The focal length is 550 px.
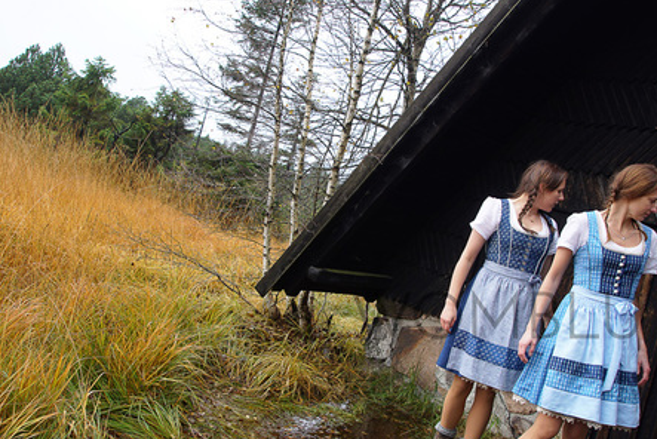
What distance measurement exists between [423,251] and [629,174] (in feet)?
8.43

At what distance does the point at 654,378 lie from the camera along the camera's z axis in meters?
3.20

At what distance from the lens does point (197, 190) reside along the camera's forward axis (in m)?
6.69

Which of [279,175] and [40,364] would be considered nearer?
[40,364]

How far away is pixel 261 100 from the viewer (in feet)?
18.7

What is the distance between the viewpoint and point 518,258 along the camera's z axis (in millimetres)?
2942

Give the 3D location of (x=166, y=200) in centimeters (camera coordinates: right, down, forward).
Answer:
(-224, -25, 776)

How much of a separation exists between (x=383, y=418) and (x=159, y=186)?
184 inches

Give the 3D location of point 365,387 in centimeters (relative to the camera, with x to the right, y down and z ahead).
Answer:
(34, 153, 500)

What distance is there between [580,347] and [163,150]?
36.2 ft

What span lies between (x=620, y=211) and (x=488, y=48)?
1.52m

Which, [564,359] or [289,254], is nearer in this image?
[564,359]

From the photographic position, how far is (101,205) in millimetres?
6282

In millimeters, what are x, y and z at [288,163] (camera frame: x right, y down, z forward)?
(-460, -641, 6425)

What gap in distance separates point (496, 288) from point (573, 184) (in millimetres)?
1380

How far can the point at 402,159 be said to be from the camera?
400 centimetres

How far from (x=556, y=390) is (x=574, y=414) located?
0.40 feet

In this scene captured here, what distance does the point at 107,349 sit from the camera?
11.5ft

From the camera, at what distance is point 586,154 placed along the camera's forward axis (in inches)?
151

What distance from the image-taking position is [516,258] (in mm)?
2942

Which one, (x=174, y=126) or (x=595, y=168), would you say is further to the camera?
(x=174, y=126)

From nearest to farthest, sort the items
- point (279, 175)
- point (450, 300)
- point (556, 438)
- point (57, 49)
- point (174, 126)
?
point (450, 300) → point (556, 438) → point (279, 175) → point (174, 126) → point (57, 49)

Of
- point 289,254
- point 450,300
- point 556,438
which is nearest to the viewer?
point 450,300
